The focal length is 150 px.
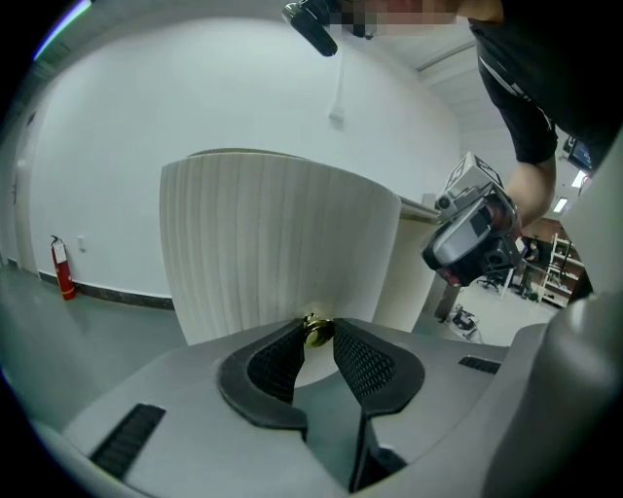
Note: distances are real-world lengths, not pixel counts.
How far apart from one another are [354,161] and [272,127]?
1.774ft

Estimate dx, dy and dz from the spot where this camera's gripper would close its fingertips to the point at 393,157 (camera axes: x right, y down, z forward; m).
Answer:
(0.618, -0.771, 0.842)

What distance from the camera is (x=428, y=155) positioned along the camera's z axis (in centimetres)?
110.0

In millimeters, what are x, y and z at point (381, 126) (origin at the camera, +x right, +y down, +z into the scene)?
(503, -909, 848)

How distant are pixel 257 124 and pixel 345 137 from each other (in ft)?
1.729

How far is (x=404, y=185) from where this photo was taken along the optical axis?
1.060 meters

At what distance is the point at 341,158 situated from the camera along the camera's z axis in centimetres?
81.7

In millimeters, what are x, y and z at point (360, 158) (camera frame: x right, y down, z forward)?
(313, -605, 861)

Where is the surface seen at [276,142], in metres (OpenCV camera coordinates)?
(-0.194, -0.568, 0.671)

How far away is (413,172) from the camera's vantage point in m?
1.069

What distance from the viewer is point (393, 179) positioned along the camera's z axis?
100.3cm

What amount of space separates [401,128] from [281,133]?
101.5 cm

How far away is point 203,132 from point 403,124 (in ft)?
4.761

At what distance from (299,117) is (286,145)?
0.649 feet

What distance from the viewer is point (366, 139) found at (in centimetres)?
83.8

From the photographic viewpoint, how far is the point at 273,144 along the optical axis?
26.24 inches

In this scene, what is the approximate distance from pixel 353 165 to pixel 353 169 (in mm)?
26

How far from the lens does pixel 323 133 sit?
2.421 feet

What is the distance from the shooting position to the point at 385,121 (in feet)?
2.777
